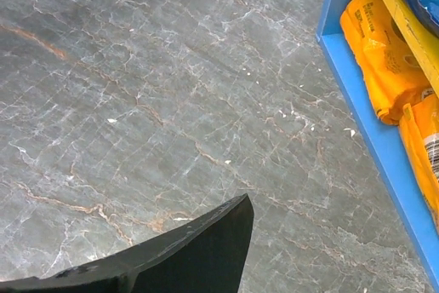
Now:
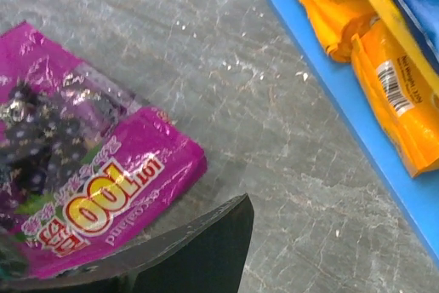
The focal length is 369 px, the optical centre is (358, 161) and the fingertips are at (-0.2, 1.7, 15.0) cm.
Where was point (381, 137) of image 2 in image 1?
[419, 202]
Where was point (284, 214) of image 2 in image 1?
[317, 265]
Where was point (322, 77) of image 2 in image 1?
[368, 135]
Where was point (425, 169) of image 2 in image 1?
out of view
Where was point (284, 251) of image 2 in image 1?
out of view
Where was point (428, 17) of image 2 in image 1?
out of view
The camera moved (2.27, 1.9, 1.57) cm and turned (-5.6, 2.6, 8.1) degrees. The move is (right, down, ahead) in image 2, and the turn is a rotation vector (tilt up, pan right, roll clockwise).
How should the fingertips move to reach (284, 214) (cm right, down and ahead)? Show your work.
In image 1: (317, 265)
Lens distortion: small
Corrected for the turn = (317, 265) rotated by (5.6, -2.6, -8.1) degrees = (313, 233)
Shift in x = 313 - 284 = 29 px
Pixels from centre = 313 - 358 = -45 px
Depth = (focal length * move right - pixels from centre * move ahead) / shift = (369 * 2.27 - (-45) * 1.57) / 29 = (837.63 - (-70.65)) / 29 = 908.28 / 29 = 31.3 cm
Right of the camera = (x - centre x) * depth / focal length = (284 - 358) * 31.3 / 369 = -6.3 cm
Down from the camera = (y - centre y) * depth / focal length = (214 - 161) * 31.3 / 369 = 4.5 cm
Offset = (right, down, depth) - fingertips = (-6.3, 4.5, 31.3) - (-0.2, 1.7, 15.0) = (-6.1, 2.8, 16.3) cm
Would the fingertips close on that exact spot? no
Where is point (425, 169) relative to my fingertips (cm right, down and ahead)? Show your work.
In image 1: out of view, so can't triangulate
Depth ≈ 30.3 cm
Right of the camera = (x - centre x) * depth / focal length = (425 - 358) * 30.3 / 369 = 5.5 cm
Down from the camera = (y - centre y) * depth / focal length = (169 - 161) * 30.3 / 369 = 0.7 cm
Offset = (right, down, depth) - fingertips = (5.5, 0.7, 30.3) - (-0.2, 1.7, 15.0) = (5.7, -1.0, 15.3) cm
Would the fingertips close on that exact spot? no
